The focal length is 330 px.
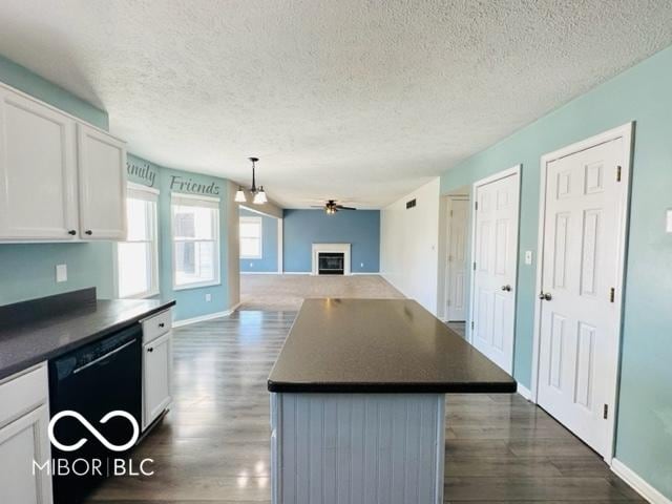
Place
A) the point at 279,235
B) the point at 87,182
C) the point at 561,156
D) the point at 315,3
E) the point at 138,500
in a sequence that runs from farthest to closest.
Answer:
the point at 279,235, the point at 561,156, the point at 87,182, the point at 138,500, the point at 315,3

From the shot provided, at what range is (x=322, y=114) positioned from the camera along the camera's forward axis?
8.70 ft

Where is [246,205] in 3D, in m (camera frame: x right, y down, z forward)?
(-1.89, -0.98, 6.88)

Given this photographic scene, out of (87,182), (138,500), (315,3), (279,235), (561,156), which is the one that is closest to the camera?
(315,3)

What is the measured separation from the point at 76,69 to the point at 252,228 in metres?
10.1

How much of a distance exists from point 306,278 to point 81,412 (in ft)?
30.0

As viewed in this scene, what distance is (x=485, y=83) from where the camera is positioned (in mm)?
2094

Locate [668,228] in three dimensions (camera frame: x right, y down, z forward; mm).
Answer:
(1704, -121, 1681)

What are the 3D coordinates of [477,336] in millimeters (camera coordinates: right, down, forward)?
(1675, 1003, 3889)

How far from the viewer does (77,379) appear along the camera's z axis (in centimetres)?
157

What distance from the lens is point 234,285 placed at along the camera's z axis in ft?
20.0

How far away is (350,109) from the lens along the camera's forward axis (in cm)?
254

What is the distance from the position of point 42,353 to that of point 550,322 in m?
3.19

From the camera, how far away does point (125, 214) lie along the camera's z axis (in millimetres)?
2521

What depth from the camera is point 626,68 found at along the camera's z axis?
6.22 feet

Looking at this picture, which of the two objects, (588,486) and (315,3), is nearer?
(315,3)

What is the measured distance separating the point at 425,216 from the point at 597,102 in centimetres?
406

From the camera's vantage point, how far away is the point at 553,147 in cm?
255

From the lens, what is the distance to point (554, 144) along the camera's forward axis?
2.54 meters

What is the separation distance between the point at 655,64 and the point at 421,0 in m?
1.40

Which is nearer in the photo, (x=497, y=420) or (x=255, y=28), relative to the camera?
(x=255, y=28)

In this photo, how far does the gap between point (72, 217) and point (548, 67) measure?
9.73 feet

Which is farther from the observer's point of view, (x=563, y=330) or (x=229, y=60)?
(x=563, y=330)
